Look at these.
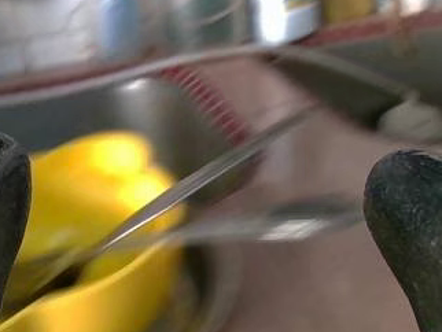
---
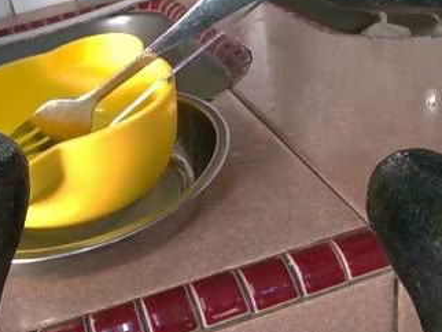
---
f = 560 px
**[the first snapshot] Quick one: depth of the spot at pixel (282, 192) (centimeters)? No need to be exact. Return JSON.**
{"result_cm": 35}

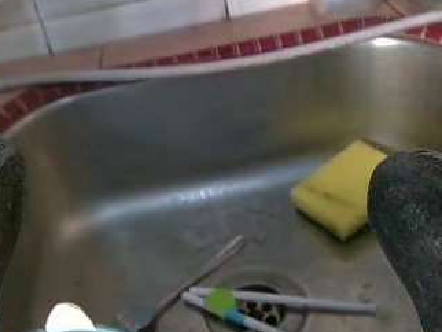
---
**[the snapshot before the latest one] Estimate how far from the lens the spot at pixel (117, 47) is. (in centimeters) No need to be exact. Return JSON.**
{"result_cm": 29}

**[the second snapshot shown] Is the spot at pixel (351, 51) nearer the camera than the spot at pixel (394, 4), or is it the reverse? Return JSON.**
{"result": "spot at pixel (394, 4)"}

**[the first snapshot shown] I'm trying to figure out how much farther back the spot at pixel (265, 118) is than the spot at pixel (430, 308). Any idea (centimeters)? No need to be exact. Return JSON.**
{"result_cm": 37}

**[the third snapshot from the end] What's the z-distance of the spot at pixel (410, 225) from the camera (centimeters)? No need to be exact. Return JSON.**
{"result_cm": 9}

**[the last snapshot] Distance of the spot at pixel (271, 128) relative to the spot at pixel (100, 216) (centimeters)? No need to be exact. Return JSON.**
{"result_cm": 19}

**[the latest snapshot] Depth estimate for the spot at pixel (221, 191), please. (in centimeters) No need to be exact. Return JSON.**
{"result_cm": 57}

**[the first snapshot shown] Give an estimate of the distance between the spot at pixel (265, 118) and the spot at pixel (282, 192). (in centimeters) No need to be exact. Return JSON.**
{"result_cm": 12}

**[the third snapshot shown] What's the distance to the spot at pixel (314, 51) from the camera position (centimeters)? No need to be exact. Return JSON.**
{"result_cm": 50}

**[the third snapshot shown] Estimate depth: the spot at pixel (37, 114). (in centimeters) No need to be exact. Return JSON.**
{"result_cm": 49}

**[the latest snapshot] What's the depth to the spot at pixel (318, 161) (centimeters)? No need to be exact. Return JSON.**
{"result_cm": 57}

